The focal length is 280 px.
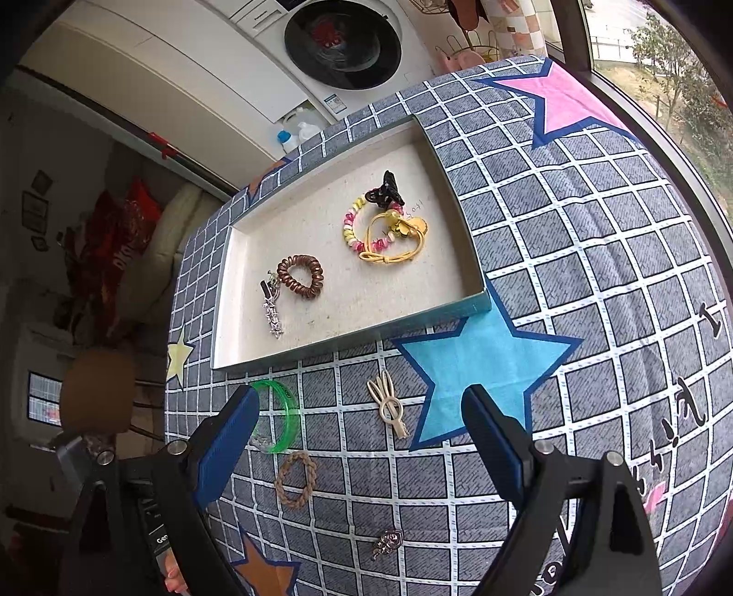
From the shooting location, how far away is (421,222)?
231 millimetres

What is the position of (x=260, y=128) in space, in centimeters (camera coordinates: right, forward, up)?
(-49.1, 110.4, 81.3)

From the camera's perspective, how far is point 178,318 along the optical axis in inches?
17.95

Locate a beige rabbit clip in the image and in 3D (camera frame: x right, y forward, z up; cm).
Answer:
[390, 404], at (1.8, 20.2, -7.9)

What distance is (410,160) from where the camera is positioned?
271 mm

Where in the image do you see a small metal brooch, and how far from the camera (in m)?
(387,543), 0.157 m

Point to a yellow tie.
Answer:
(398, 242)

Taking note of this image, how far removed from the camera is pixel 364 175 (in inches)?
11.75

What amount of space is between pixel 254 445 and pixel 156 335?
1.853 m

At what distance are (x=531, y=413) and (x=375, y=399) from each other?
0.385ft

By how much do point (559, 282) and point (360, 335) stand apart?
5.95 inches

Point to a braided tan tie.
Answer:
(295, 480)

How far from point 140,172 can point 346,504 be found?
5.964 ft

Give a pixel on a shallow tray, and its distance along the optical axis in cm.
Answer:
(347, 339), 21.1 cm

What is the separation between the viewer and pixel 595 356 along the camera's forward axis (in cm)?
13.9

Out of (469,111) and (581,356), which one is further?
(469,111)

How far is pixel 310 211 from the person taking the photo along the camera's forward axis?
1.069 ft

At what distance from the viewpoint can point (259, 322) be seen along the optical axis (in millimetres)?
311

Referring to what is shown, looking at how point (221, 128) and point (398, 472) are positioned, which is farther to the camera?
point (221, 128)

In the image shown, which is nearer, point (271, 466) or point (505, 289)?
point (505, 289)

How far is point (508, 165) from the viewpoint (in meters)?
0.213

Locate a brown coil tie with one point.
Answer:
[300,277]

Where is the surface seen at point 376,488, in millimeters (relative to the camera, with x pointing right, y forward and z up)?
(9, 184, -148)
